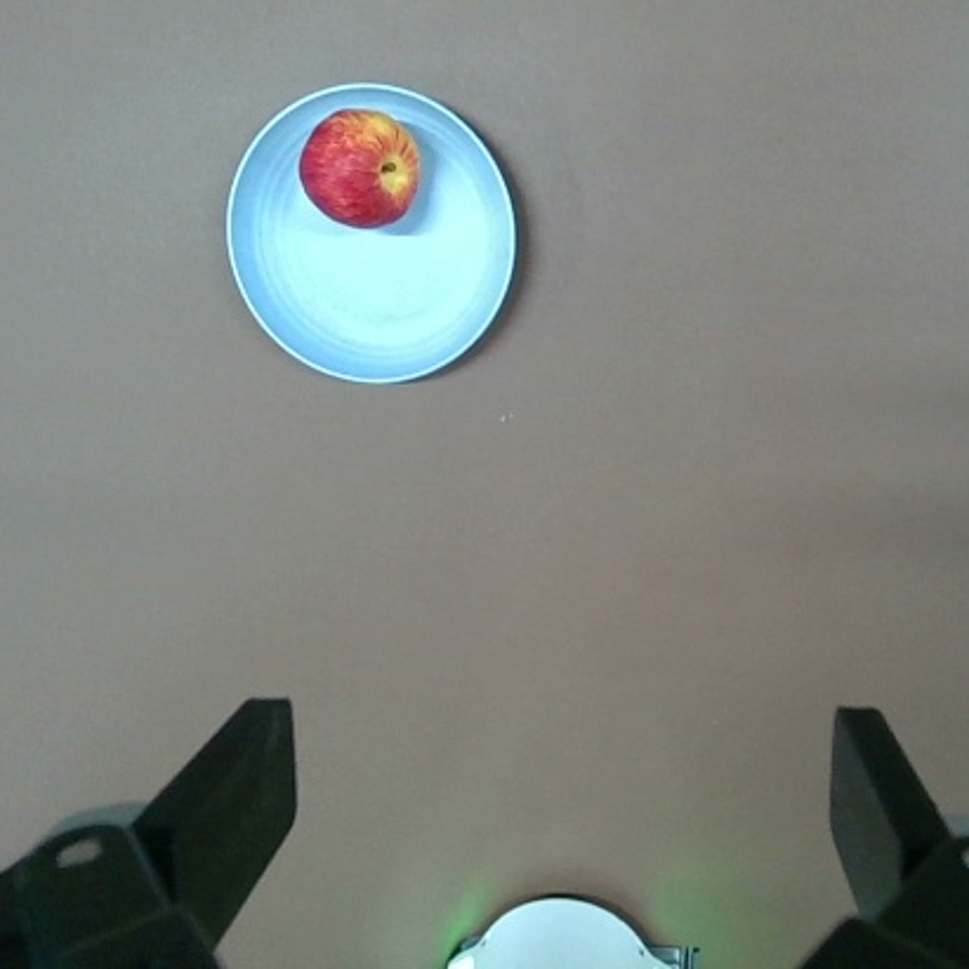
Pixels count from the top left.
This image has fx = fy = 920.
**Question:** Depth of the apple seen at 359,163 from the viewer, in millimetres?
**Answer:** 567 mm.

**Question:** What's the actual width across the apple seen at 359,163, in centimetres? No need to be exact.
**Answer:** 7 cm.

